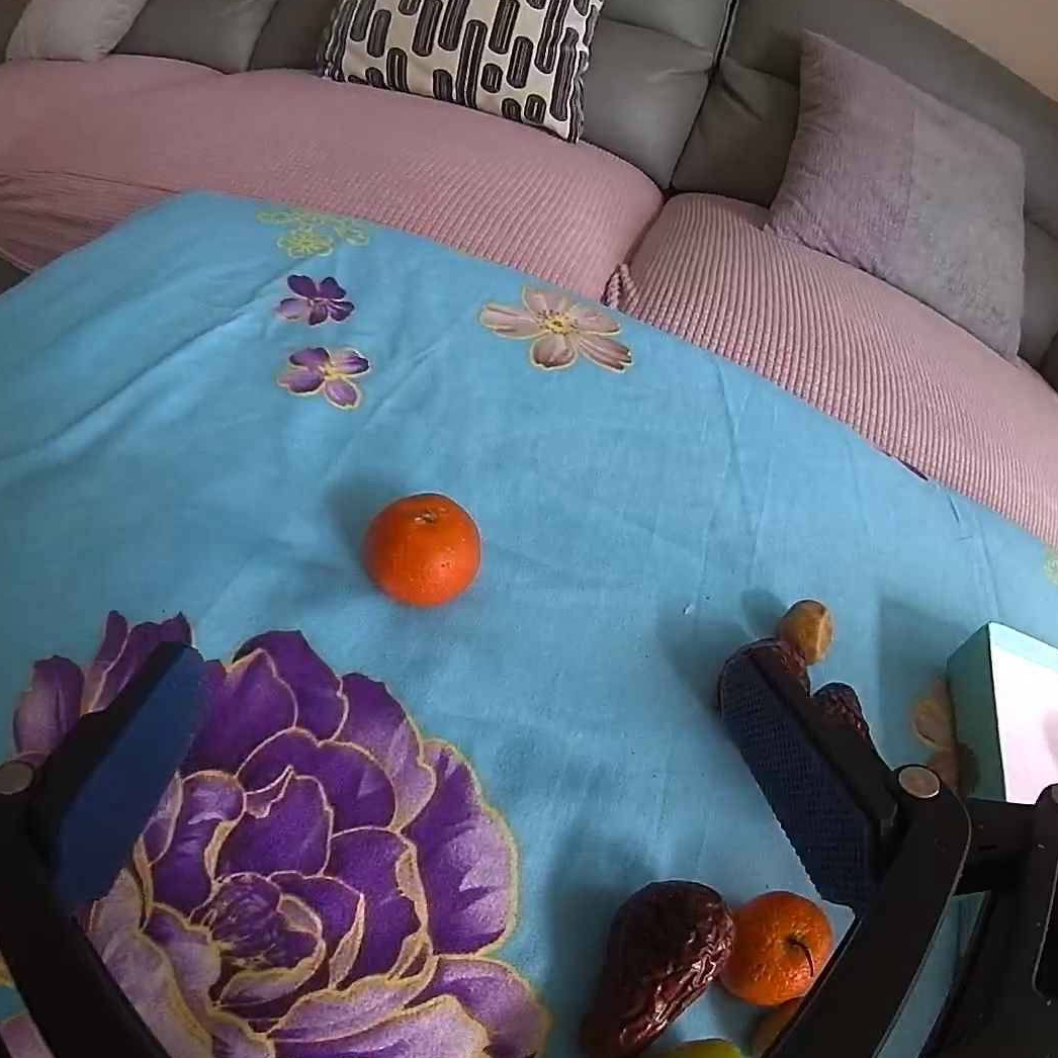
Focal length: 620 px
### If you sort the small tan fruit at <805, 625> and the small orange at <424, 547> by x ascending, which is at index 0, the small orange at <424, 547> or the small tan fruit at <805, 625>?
the small orange

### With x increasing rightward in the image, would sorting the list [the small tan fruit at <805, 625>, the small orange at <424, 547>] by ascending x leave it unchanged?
no

